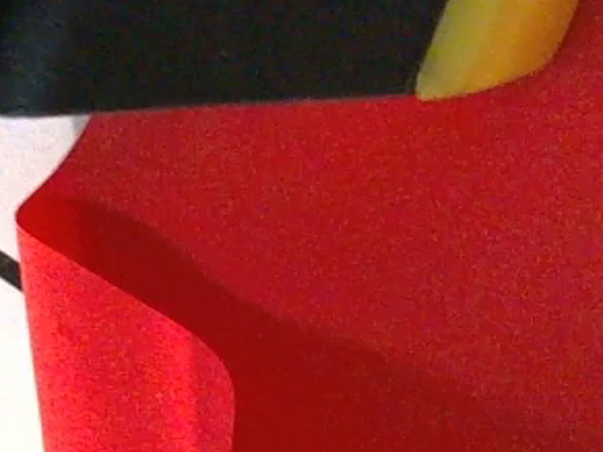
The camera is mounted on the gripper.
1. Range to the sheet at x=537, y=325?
Its depth is about 97 millimetres.
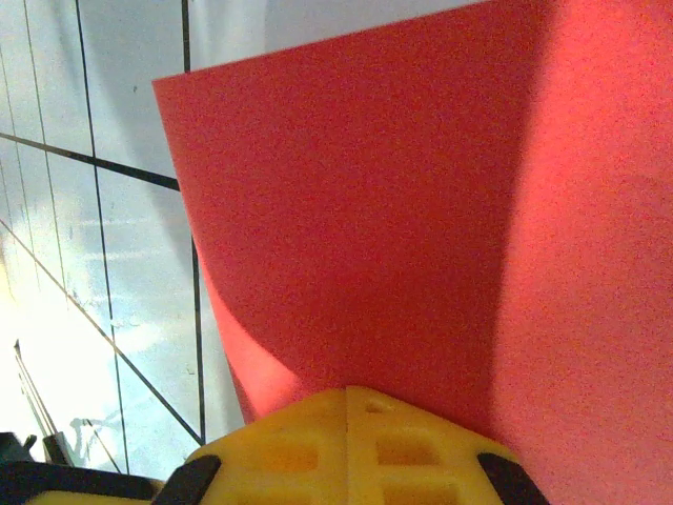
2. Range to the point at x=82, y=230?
Its depth is about 235 millimetres.
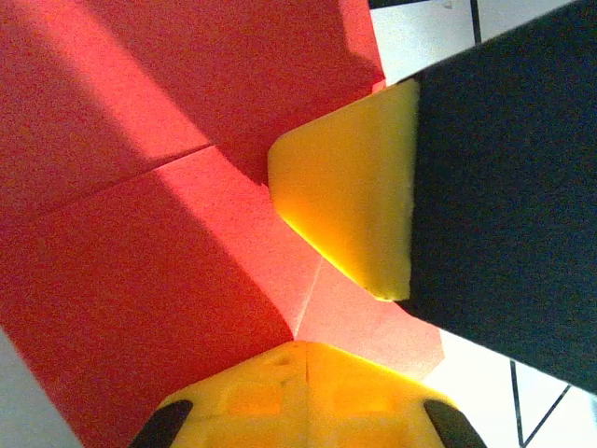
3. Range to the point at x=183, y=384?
Its depth is about 78 millimetres.
